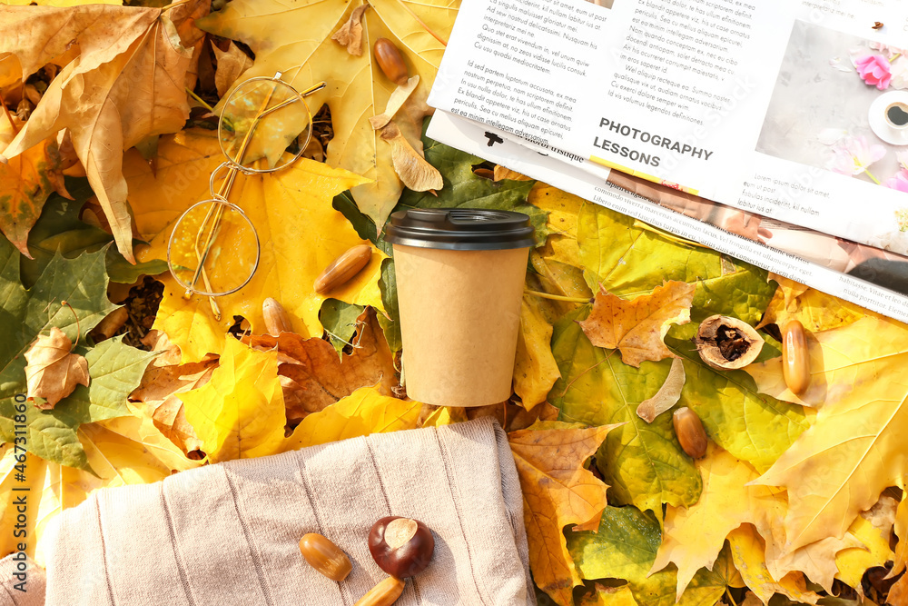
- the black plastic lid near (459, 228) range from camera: 39.3 cm
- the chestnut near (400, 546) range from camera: 41.9 cm
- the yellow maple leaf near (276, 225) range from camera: 45.6 cm
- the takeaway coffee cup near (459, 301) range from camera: 40.7 cm
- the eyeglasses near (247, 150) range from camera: 45.5 cm
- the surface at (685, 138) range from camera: 46.2 cm
